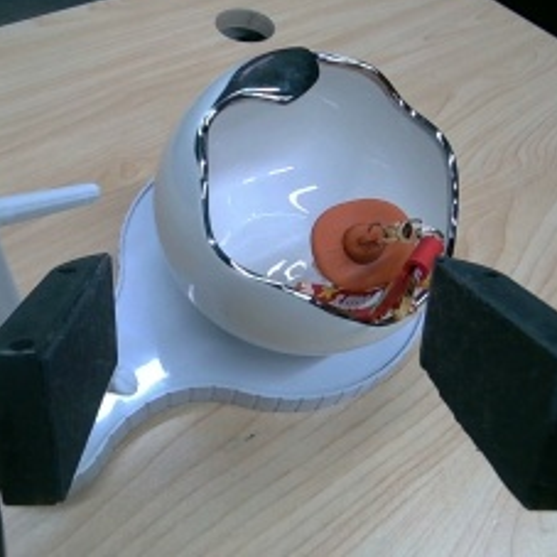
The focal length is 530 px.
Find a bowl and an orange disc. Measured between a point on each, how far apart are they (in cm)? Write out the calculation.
Bowl: pixel (307, 180), depth ≈ 28.2 cm
Orange disc: pixel (342, 224), depth ≈ 21.4 cm
Gap in the image plane ≈ 2.8 cm
Depth gap = 28.2 − 21.4 = 6.8 cm
Straight-line distance = √(gap in the image plane² + depth gap²) = √(2.8² + 6.8²) = 7.4 cm
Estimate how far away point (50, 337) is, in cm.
7.1
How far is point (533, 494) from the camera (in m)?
0.072
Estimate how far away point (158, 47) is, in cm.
40.7
